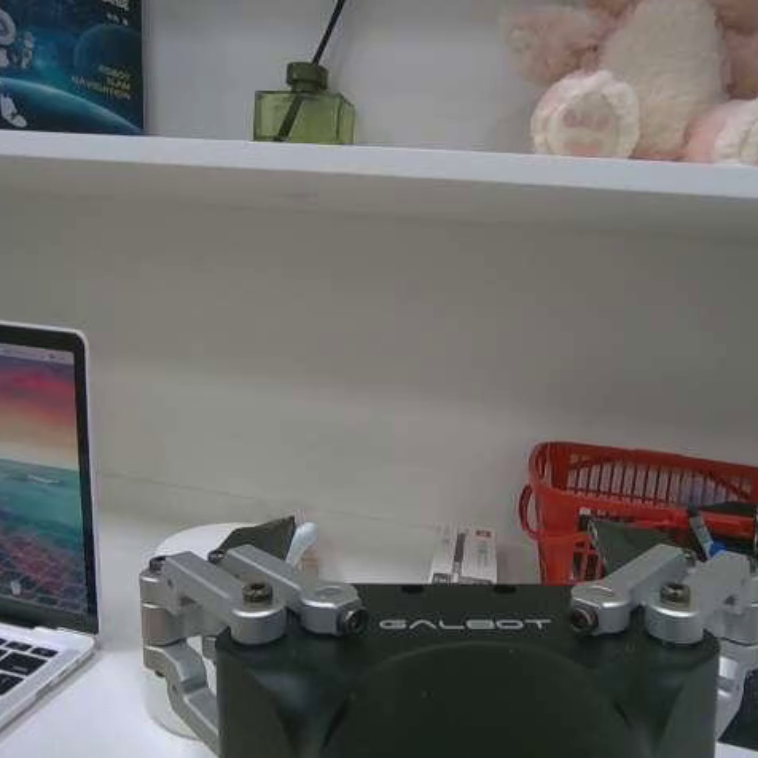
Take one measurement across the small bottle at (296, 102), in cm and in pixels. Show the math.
Physical size ≈ 9.8 cm
Edges: (254, 100), (351, 105)
Apparent size = sqrt((351 - 254)^2 + (105 - 100)^2) = 97 px
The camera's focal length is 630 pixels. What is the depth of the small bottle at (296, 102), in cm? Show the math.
Distance = focal length * physical size / apparent size = 630 * 9.8 / 97 = 63.6 cm
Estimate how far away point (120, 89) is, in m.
0.64
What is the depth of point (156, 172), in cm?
47.5
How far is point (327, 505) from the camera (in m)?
0.71
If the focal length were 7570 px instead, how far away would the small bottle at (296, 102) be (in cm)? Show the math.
Distance = focal length * physical size / apparent size = 7570 * 9.8 / 97 = 764.8 cm
